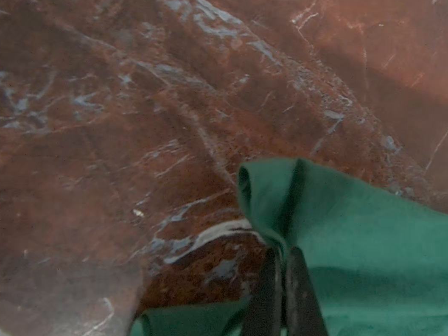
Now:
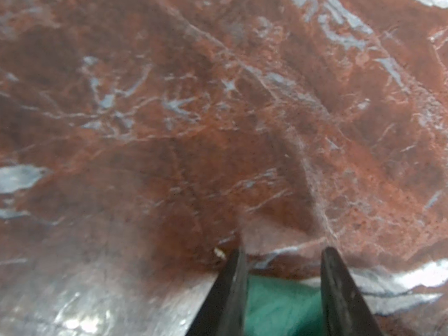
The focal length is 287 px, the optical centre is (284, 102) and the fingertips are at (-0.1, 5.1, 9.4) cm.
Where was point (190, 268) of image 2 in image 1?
[115, 228]
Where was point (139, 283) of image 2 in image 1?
[71, 247]
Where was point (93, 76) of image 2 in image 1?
[6, 86]
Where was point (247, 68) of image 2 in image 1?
[139, 63]
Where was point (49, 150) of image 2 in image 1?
out of view
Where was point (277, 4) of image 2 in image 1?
[156, 11]
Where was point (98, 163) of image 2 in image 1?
[21, 155]
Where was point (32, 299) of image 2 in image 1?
out of view
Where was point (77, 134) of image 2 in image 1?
out of view
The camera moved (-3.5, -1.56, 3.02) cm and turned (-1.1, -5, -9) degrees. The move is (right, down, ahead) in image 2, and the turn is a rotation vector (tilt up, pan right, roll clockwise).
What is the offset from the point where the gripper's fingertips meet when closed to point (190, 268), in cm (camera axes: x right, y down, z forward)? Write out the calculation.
In image 1: (115, 228)
Lens distortion: small
Corrected for the turn = (115, 228) rotated by (1.1, 5, 9) degrees = (132, 191)
Shift in y = 191 − 268 = -77 px
Pixels from centre = 191 − 102 = 89 px
Depth = (focal length × move down − pixels from centre × move ahead) / shift = (287 × (-1.56) − 89 × 3.02) / (-77) = (-447.72 − 268.78) / (-77) = -716.5 / (-77) = 9.3 cm
Right of the camera ≈ -3.1 cm
Down from the camera ≈ 5.0 cm
Offset = (right, down, depth) − fingertips = (-3.1, 5.0, 9.3) − (-0.1, 5.1, 9.4) = (-3.0, -0.1, -0.1) cm
Between the fingers? maybe
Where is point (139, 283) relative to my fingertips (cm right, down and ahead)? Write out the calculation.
In image 1: (71, 247)
Lens distortion: small
Corrected for the turn = (71, 247) rotated by (1.1, 5, 9) degrees = (91, 201)
Shift in y = 201 − 283 = -82 px
Pixels from centre = 201 − 102 = 99 px
Depth = (focal length × move down − pixels from centre × move ahead) / shift = (287 × (-1.56) − 99 × 3.02) / (-82) = (-447.72 − 298.98) / (-82) = -746.7 / (-82) = 9.1 cm
Right of the camera ≈ -4.6 cm
Down from the camera ≈ 5.4 cm
Offset = (right, down, depth) − fingertips = (-4.6, 5.4, 9.1) − (-0.1, 5.1, 9.4) = (-4.5, 0.3, -0.3) cm
Between the fingers? maybe
